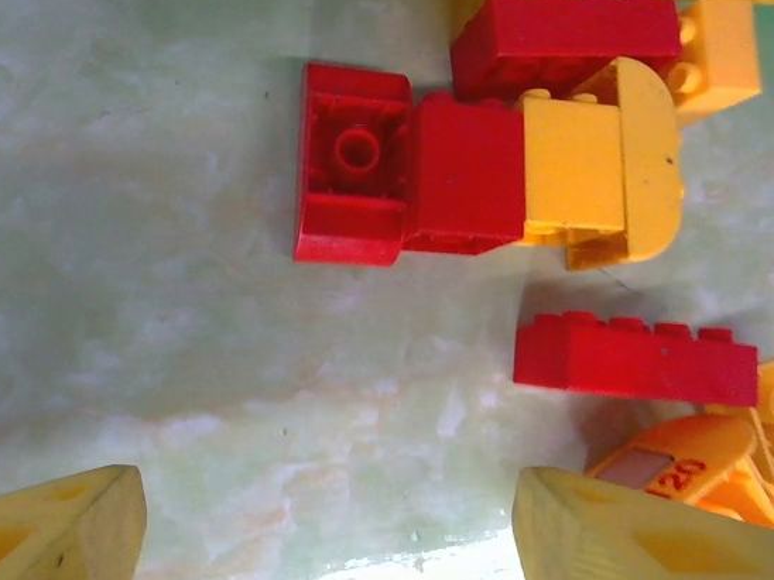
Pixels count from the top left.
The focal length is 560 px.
**Question:** In the camera image, does the long red brick seen at (634,357) fail to be on the gripper's left?
**Answer:** yes

**Question:** If the long red brick seen at (634,357) and the upturned red brick seen at (355,162) swapped places, which way would the long red brick seen at (634,357) have to move across the image, left or right?
**Answer:** left

